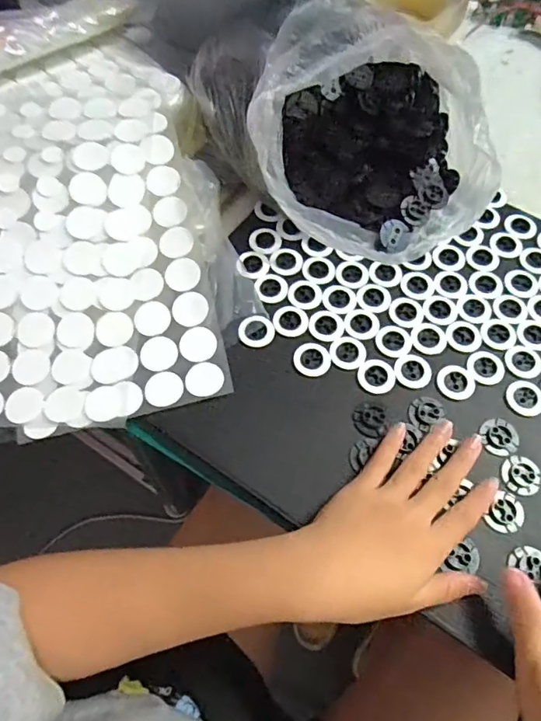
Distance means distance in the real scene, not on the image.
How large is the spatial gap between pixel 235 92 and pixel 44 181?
6.87 inches

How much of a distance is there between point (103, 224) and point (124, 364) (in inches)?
4.71

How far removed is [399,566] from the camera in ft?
0.991

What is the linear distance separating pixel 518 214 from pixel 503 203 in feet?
0.064

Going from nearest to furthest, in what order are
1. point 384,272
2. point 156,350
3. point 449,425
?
1. point 449,425
2. point 156,350
3. point 384,272

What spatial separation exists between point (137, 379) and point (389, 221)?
0.807ft

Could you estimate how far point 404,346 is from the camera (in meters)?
0.408

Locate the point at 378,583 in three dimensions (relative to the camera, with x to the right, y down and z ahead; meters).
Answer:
(0.062, 0.128, 0.297)

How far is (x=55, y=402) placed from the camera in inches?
15.19

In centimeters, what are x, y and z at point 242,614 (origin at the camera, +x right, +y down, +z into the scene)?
(-1.6, 14.9, 30.3)

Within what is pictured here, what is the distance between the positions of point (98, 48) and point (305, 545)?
1.627 feet

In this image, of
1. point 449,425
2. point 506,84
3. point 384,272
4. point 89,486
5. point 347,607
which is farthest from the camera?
point 89,486

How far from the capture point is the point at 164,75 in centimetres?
48.1

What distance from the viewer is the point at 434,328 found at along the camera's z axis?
416mm

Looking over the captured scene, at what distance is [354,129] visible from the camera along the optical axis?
1.496 feet

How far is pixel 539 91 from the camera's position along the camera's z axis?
565 mm

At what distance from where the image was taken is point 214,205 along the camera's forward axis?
435mm

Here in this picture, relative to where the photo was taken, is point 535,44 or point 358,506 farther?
point 535,44

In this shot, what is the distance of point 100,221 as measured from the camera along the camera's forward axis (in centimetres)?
42.1

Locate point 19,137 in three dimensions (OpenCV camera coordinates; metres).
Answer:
(-0.208, -0.186, 0.428)

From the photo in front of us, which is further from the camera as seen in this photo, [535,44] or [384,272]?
[535,44]

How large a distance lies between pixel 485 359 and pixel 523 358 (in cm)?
3.1

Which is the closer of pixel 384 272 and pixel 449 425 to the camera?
pixel 449 425
